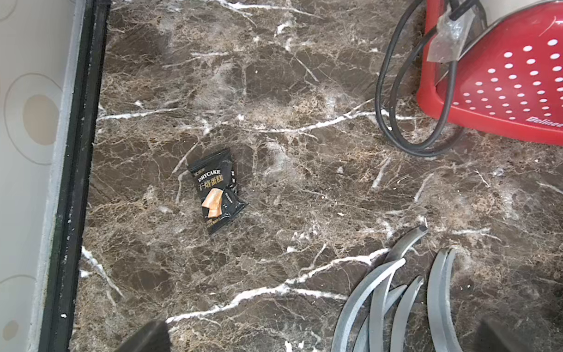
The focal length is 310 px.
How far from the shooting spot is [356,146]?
38.0cm

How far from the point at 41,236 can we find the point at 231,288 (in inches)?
9.75

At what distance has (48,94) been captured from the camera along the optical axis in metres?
0.438

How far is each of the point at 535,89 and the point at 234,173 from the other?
1.086 ft

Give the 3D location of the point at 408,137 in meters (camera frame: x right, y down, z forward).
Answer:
(0.165, -0.046, 0.378)

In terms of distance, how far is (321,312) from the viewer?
0.346 metres

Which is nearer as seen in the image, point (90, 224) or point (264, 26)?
point (90, 224)

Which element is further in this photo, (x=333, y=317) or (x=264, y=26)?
(x=264, y=26)

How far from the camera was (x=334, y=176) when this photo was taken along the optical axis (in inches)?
14.75

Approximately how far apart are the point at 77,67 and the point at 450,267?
556 mm

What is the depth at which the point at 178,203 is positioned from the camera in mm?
381

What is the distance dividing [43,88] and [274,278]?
0.364 meters

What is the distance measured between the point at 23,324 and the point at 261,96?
0.361 metres

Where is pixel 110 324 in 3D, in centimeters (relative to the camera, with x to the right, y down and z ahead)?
(-17.5, 14.5, 36.1)

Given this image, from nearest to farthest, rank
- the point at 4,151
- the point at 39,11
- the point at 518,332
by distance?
the point at 518,332
the point at 4,151
the point at 39,11

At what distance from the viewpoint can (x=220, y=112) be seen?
40.0 cm

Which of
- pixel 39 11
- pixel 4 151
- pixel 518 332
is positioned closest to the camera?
pixel 518 332

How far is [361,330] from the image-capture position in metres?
0.338

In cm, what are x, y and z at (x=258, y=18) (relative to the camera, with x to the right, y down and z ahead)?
(-2.9, -20.2, 42.3)

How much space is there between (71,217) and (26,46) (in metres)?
0.198

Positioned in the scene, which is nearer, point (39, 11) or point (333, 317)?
point (333, 317)

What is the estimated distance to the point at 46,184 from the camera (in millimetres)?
432

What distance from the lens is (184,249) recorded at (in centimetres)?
37.0
